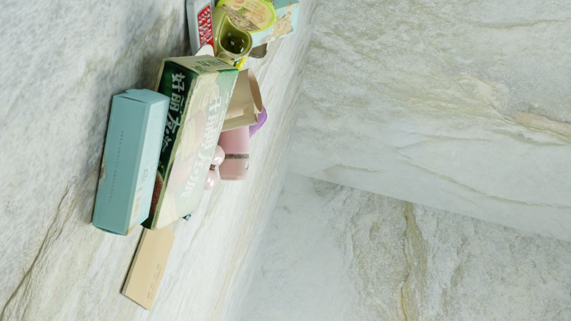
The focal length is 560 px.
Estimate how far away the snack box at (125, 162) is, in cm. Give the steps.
Opposite edges: (142, 89), (117, 234)
True size: about 18.6 cm
Size in the image = sqrt((142 - 117)^2 + (234 - 89)^2) = 147 px
Depth = focal length * true size / size in the image = 560 * 18.6 / 147 = 70.9 cm
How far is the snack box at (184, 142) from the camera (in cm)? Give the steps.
Opposite edges: (204, 55), (152, 229)
True size: about 25.8 cm
Size in the image = sqrt((204 - 152)^2 + (229 - 55)^2) = 182 px
Depth = focal length * true size / size in the image = 560 * 25.8 / 182 = 79.4 cm
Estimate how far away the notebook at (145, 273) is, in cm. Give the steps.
Opposite edges: (168, 226), (141, 307)
True size: about 14.9 cm
Size in the image = sqrt((168 - 141)^2 + (307 - 226)^2) = 85 px
Depth = focal length * true size / size in the image = 560 * 14.9 / 85 = 98.2 cm
